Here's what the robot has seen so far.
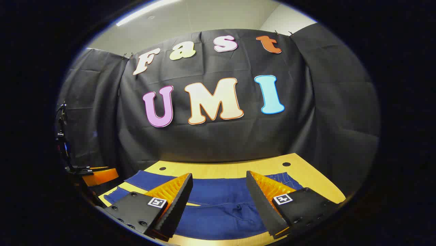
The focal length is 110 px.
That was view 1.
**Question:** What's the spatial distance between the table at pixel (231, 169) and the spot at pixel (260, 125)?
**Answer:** Approximately 14.8 in.

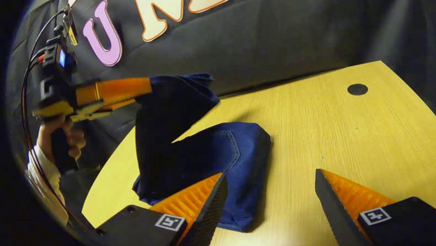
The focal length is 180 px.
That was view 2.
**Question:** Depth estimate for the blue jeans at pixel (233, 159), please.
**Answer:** Approximately 12.6 in.

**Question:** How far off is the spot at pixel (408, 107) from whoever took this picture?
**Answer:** Approximately 8.4 in.

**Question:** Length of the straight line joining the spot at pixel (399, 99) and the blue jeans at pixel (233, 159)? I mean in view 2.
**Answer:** Approximately 16.1 in.

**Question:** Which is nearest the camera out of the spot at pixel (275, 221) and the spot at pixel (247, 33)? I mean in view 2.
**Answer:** The spot at pixel (275, 221).

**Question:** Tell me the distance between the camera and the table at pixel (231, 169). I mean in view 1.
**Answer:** Approximately 25.1 in.

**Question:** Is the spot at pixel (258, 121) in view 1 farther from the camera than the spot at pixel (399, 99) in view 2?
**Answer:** Yes.

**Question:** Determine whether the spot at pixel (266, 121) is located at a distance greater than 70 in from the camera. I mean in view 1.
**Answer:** No.

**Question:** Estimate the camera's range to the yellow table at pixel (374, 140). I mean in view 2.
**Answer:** Approximately 9.1 in.

